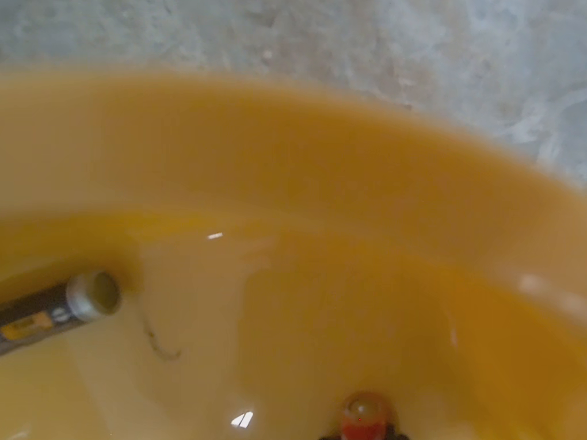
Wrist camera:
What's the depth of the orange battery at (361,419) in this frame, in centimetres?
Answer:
Approx. 8.5 centimetres.
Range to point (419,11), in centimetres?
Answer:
Approx. 6.7 centimetres.
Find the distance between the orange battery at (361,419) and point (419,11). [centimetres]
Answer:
Approx. 7.9 centimetres.
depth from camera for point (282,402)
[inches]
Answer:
Approx. 3.6 inches.
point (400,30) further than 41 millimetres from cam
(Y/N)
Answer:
Y.
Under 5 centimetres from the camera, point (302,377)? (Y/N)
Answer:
N.
